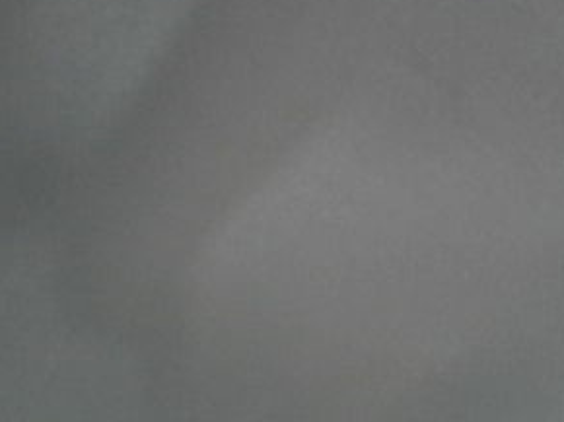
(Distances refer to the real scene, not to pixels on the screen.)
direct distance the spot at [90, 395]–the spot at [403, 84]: 3.1 inches
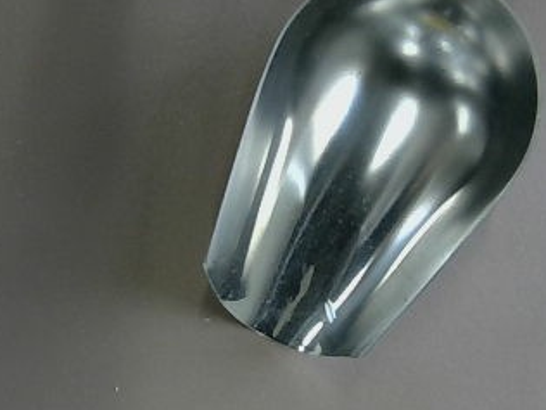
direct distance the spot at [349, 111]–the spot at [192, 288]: 3.6 inches
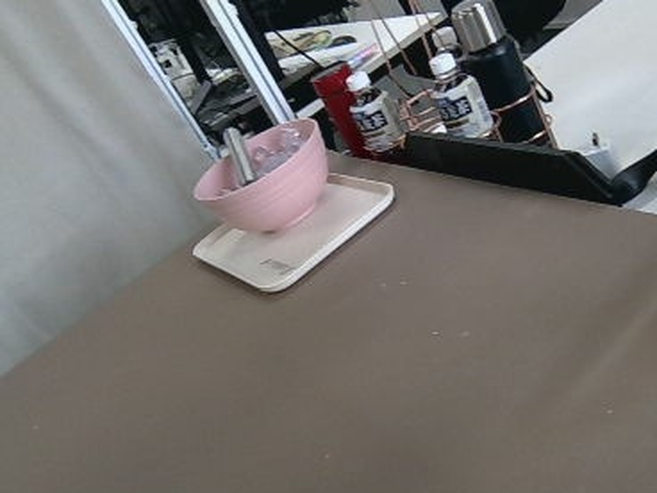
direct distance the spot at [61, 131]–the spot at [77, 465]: 41.7 inches
